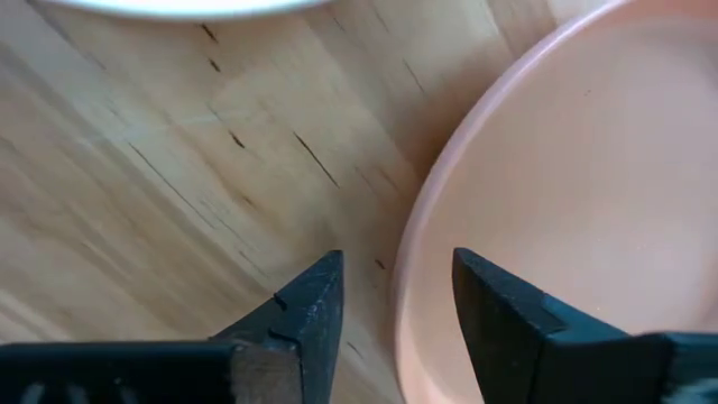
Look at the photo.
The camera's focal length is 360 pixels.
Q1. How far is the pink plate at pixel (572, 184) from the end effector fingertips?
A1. Roughly 0.073 m

